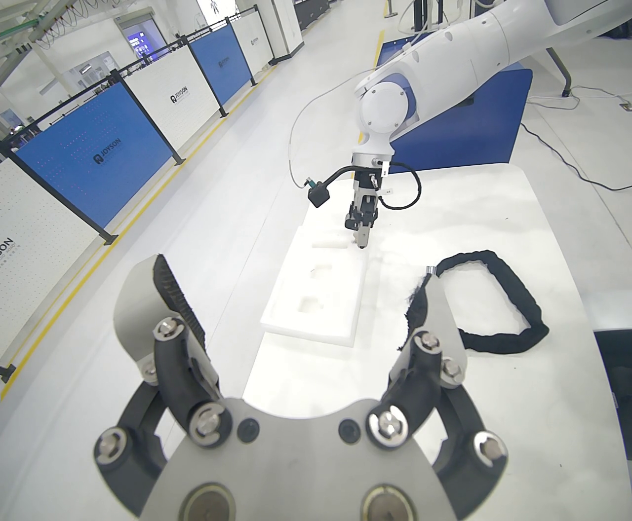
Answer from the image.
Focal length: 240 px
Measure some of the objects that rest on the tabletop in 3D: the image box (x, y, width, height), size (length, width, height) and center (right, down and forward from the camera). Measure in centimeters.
black fabric loop: [436, 250, 114, 104]; [19.7, 13.8, 2.3]; [31.7, 7.4, 44.5] cm

